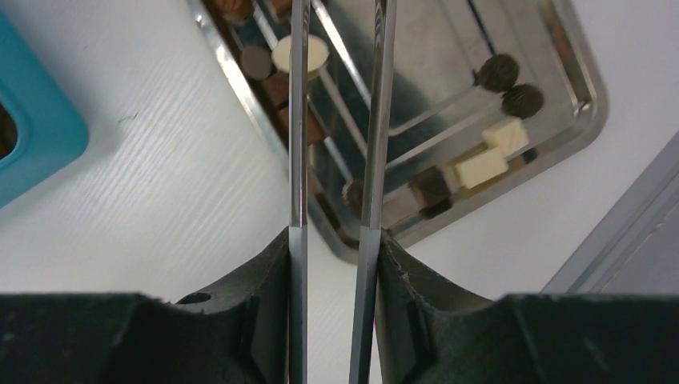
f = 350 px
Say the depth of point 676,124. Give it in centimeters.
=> Roughly 29.7 cm.
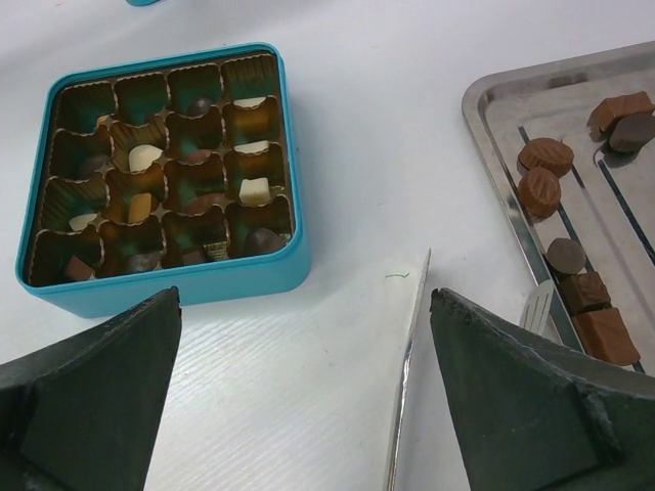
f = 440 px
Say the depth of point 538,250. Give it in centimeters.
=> Roughly 30.4 cm.
